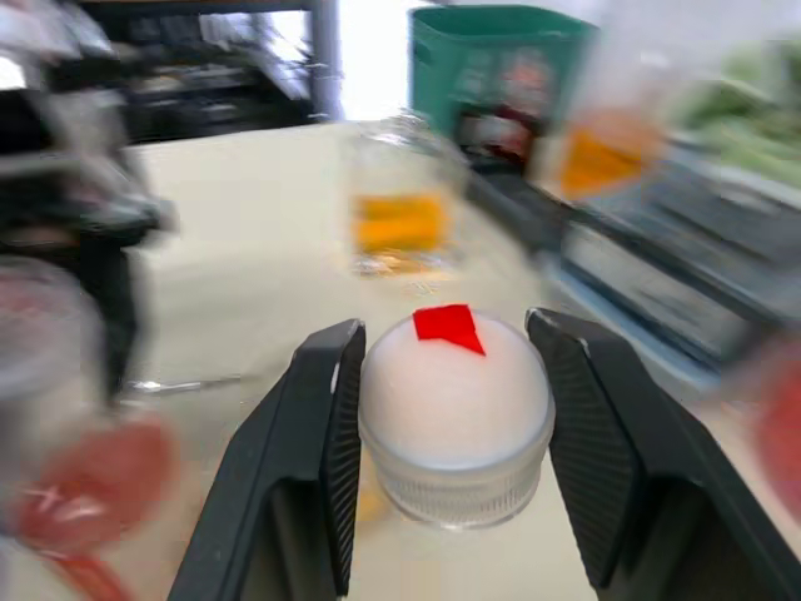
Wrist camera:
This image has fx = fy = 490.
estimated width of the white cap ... 3.3 centimeters
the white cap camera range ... 8.0 centimeters
